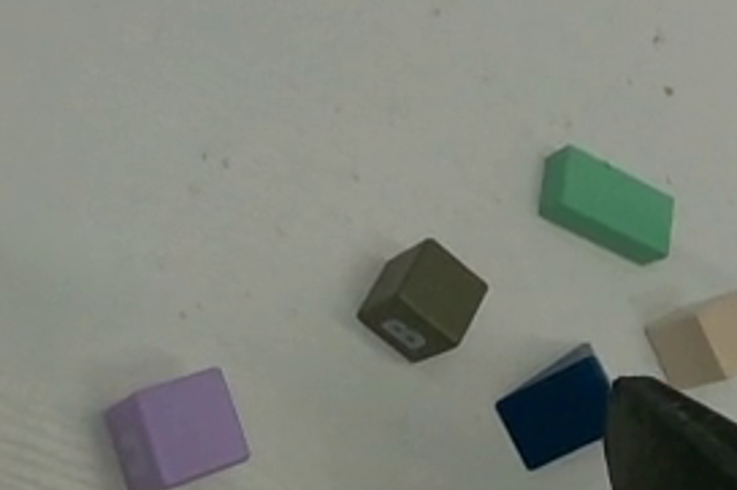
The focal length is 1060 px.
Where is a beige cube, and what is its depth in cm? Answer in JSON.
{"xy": [705, 339], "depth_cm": 42.2}
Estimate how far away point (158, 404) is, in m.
0.306
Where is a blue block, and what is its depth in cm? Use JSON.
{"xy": [556, 407], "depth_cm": 39.2}
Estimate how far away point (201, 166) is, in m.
0.367
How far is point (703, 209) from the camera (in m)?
0.482
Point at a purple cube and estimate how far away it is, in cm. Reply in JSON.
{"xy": [177, 431], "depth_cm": 30.6}
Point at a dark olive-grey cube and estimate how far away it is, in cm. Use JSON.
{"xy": [421, 299], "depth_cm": 36.1}
